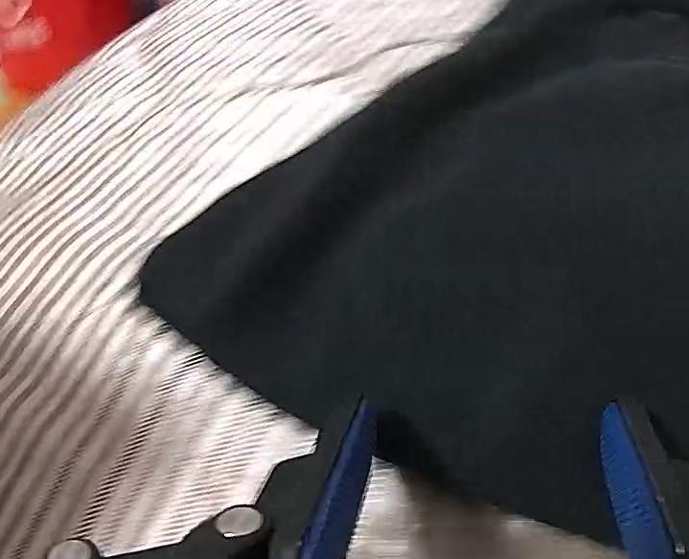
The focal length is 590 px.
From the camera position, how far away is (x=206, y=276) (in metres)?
0.181

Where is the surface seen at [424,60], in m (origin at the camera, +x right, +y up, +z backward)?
(0.036, 0.107, -0.276)

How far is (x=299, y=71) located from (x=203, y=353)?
169mm

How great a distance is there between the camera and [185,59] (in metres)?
0.309

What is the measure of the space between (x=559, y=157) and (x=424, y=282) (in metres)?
0.062

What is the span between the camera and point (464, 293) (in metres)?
0.154

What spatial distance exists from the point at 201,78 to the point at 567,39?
0.183m

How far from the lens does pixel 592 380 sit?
13.3 centimetres

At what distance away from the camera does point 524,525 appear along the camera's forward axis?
0.409ft

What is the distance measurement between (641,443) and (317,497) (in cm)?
5.4

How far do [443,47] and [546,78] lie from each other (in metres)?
0.088

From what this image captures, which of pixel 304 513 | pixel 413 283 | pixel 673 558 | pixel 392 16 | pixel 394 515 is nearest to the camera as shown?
pixel 673 558

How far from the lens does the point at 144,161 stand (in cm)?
25.1

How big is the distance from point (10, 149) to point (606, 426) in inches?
12.25

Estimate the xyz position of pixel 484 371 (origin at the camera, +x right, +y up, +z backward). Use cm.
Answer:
(3.4, -2.3, -14.2)

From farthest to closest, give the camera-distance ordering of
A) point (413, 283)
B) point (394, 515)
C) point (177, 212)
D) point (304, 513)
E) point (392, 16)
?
point (392, 16)
point (177, 212)
point (413, 283)
point (394, 515)
point (304, 513)

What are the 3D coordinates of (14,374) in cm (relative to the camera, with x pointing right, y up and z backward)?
(-11.7, -3.3, -18.2)

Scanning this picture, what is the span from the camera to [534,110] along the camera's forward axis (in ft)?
0.631

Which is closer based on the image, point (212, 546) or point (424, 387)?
point (212, 546)

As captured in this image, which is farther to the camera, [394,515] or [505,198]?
[505,198]

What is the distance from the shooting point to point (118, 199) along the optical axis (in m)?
0.236

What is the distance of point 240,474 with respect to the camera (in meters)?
0.147

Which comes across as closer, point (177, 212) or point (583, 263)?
point (583, 263)
